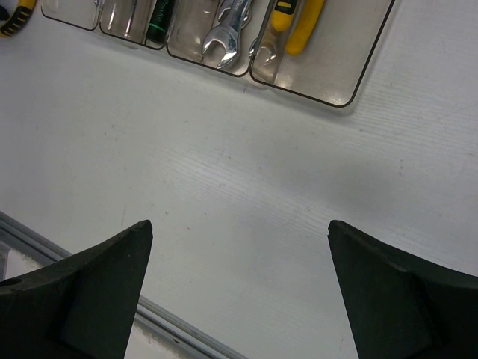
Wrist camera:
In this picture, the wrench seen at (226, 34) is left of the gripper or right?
left
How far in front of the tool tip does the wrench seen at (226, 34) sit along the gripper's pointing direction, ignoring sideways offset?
20.9 cm
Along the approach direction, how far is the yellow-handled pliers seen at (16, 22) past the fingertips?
32.0 cm
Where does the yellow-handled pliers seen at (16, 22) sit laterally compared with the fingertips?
28.5 cm left
